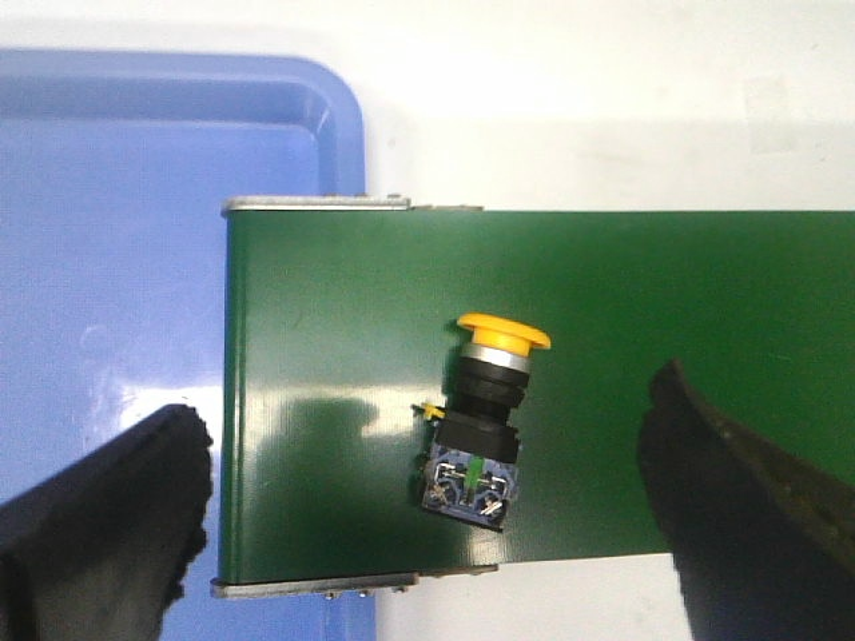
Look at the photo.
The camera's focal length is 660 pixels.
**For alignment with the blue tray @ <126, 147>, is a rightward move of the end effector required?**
no

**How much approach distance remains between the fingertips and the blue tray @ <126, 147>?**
23.8 cm

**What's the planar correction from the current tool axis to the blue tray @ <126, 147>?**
left: 14.6 cm, up: 2.5 cm

